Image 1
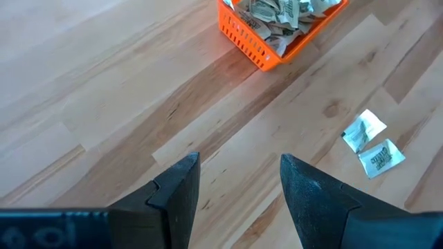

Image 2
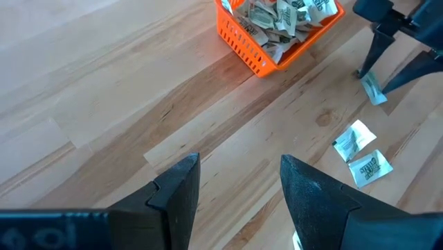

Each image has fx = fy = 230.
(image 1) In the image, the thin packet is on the right.
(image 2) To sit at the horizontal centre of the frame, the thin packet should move left.
